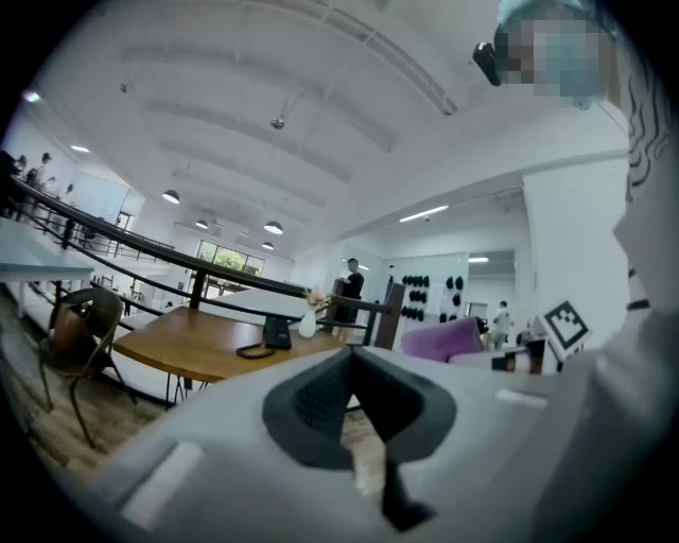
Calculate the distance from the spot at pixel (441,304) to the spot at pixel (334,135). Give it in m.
4.55 m
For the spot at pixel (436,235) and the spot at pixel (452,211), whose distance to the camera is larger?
the spot at pixel (436,235)
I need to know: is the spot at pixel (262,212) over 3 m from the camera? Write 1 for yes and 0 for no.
1
